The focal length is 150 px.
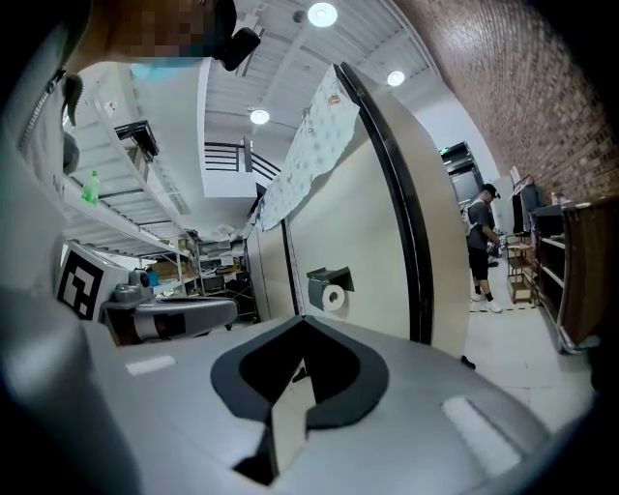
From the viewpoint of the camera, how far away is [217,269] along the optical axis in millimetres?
3138

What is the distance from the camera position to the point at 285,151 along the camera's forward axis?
144.17 inches

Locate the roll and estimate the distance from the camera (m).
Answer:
[336, 299], 0.507 m

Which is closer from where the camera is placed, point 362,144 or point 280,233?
point 362,144

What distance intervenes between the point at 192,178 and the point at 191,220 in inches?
63.35

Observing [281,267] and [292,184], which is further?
[281,267]

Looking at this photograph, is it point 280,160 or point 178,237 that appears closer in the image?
point 178,237

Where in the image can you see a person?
(481, 247)

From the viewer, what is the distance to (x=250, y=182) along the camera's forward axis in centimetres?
289.3

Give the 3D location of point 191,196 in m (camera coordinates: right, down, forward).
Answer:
(-2.269, -0.938, 2.321)

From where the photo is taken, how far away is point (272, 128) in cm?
357.6

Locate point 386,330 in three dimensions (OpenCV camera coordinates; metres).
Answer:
(0.241, 0.262, 0.378)

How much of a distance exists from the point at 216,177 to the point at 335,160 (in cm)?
302.8

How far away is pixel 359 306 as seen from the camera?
0.488 metres

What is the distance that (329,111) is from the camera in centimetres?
43.2

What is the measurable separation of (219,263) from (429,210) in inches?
151.27

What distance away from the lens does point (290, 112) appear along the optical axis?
3.252m

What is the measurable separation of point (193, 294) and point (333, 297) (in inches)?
116.60

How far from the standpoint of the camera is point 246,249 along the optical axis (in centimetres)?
266.8
